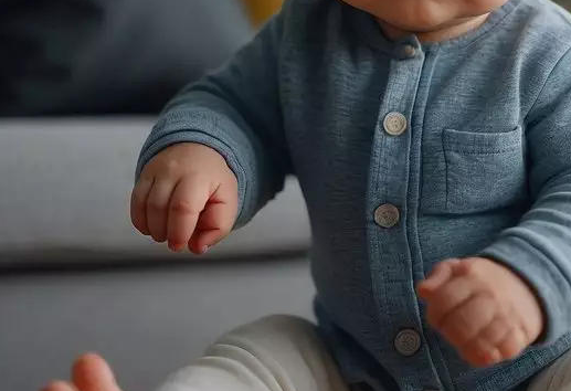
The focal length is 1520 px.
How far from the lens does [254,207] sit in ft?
3.52

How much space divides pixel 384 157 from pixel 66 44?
891 mm

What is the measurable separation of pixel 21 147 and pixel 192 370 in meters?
0.53

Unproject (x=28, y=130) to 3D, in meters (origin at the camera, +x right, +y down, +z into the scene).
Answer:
(-0.26, -0.06, 1.54)

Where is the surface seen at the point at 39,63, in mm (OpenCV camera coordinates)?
(-293, -158, 1836)

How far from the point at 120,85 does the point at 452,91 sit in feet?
2.87

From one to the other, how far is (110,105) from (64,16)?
0.40 feet

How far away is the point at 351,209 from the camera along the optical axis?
105 cm

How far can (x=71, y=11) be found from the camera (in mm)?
1856

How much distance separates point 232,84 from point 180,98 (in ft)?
0.14

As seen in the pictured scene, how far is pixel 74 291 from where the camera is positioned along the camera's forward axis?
1.54 m

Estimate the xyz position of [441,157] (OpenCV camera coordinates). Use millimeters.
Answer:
(105, -26, 1023)

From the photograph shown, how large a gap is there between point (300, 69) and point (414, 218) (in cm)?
15

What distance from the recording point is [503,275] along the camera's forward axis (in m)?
0.86

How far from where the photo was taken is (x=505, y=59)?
41.0 inches

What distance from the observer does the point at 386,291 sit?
103cm

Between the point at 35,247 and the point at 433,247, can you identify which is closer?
the point at 433,247

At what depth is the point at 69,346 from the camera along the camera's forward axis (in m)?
1.53

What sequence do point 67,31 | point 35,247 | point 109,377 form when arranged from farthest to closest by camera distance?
point 67,31 > point 35,247 > point 109,377

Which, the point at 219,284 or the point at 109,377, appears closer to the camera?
the point at 109,377

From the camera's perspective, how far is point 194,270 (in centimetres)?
163

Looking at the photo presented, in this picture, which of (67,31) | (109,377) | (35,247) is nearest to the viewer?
(109,377)

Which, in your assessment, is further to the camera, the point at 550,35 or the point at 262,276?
the point at 262,276
